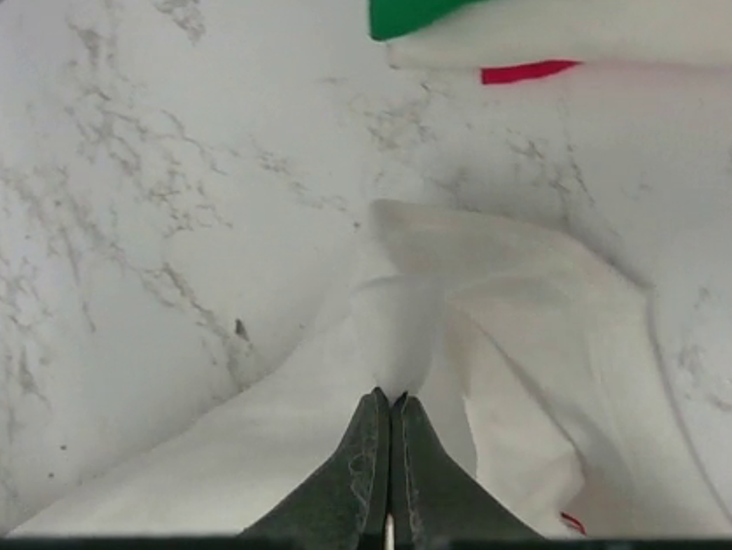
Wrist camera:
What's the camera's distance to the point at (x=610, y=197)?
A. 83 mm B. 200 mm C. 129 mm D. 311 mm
D
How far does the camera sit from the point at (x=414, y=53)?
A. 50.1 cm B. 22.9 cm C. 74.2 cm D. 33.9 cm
D
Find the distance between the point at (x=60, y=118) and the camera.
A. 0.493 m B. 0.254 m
A
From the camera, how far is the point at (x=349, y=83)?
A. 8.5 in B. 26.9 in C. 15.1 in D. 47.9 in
C
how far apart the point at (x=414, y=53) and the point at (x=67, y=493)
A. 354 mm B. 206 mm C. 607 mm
A
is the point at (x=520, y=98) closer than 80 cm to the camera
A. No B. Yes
B
